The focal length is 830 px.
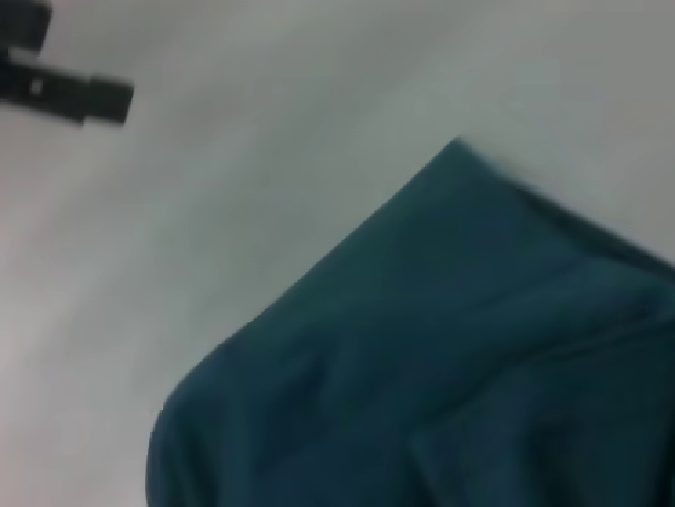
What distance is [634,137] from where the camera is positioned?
0.376 meters

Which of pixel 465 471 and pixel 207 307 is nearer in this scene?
pixel 465 471

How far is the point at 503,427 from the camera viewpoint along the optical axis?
0.317 metres

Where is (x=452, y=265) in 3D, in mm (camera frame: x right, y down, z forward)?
(51, 6, 370)

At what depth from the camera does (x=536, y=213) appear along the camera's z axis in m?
0.358

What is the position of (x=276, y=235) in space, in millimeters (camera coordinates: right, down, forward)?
(-32, -10, 447)

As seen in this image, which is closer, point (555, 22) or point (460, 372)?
point (460, 372)

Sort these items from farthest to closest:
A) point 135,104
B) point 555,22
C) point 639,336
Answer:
point 135,104
point 555,22
point 639,336

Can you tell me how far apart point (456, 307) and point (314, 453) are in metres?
0.086

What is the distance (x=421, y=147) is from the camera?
16.93 inches

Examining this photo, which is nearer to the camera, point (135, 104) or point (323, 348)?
point (323, 348)

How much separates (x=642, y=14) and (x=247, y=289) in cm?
23.9

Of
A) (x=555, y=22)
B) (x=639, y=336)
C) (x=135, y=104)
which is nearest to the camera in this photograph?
(x=639, y=336)

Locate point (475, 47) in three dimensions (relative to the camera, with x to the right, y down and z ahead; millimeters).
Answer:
(74, -110, 450)

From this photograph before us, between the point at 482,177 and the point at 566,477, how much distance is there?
0.475ft

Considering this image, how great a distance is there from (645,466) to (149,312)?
0.890 feet

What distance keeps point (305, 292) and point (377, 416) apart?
0.252 feet

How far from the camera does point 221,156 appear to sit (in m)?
0.499

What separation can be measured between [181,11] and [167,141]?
0.406 feet

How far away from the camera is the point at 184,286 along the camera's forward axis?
1.503 ft

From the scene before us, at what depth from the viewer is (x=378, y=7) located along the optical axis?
1.655 feet

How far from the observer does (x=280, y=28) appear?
539mm

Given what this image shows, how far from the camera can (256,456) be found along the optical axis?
0.358m
